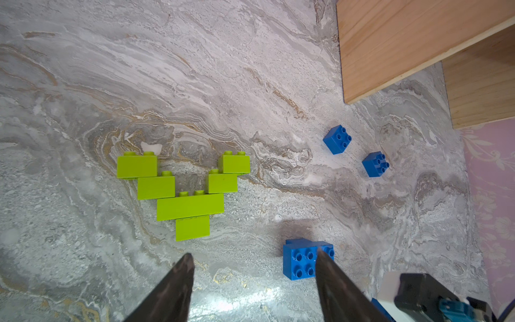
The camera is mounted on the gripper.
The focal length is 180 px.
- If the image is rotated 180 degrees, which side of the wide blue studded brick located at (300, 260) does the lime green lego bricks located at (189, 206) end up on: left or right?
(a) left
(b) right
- b
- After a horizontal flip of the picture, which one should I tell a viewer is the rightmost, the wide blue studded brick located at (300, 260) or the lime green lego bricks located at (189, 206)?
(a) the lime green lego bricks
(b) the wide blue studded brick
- a
